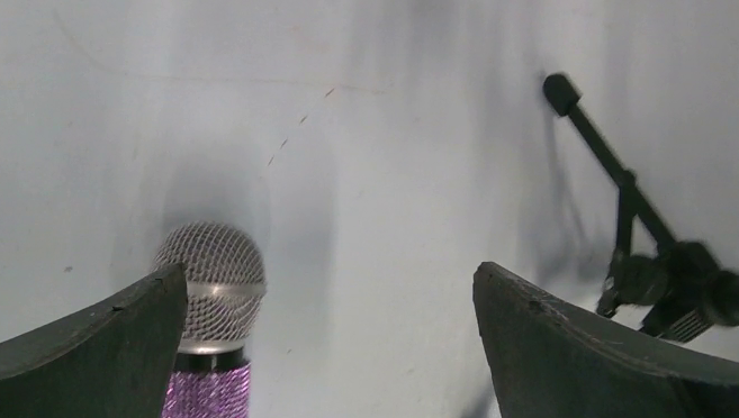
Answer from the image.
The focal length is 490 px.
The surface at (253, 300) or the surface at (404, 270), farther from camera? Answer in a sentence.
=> The surface at (404, 270) is farther.
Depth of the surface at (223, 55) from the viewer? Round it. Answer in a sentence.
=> The surface at (223, 55) sits about 24 centimeters away.
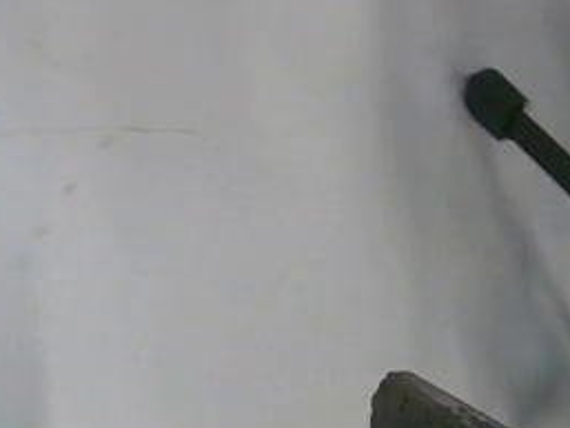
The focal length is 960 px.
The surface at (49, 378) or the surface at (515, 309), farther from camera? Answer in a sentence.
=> The surface at (515, 309) is farther.
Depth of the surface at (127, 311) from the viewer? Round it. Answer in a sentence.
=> The surface at (127, 311) sits about 27 centimeters away.
